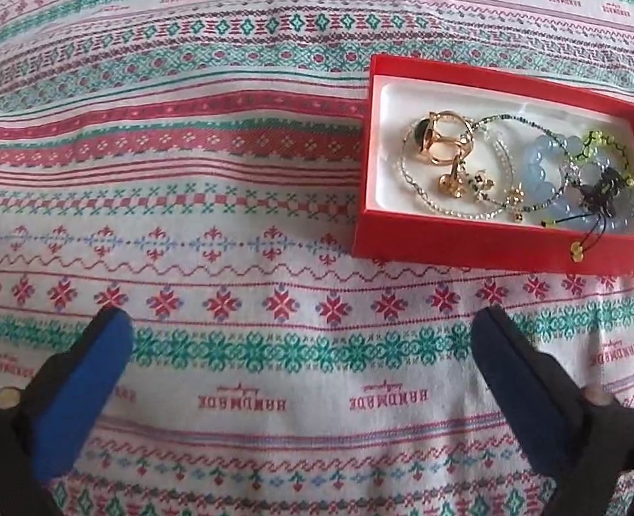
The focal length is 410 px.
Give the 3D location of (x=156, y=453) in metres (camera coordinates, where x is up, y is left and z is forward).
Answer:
(-0.100, 0.077, 0.175)

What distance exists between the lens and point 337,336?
0.201 metres

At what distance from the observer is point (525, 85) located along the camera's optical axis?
192mm

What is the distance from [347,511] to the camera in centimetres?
16.9

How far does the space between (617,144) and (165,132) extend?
278mm

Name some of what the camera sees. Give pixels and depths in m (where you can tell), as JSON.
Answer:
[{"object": "pale blue bead bracelet", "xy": [547, 176]}, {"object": "patterned bedspread", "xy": [183, 58], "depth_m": 0.235}]

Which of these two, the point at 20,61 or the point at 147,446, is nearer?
the point at 147,446

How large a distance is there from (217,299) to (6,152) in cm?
19.5

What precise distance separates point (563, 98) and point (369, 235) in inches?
5.71

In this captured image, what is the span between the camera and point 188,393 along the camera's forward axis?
7.06 inches

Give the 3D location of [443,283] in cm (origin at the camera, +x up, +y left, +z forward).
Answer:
(-1.5, -6.7, 21.1)

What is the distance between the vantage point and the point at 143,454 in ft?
0.572

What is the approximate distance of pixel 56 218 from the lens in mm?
200

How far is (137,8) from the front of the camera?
0.273 metres

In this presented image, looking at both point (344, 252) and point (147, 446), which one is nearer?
point (147, 446)

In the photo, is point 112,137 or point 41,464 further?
point 112,137

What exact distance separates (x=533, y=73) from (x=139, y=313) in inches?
11.51

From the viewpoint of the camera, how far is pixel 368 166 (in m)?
0.169
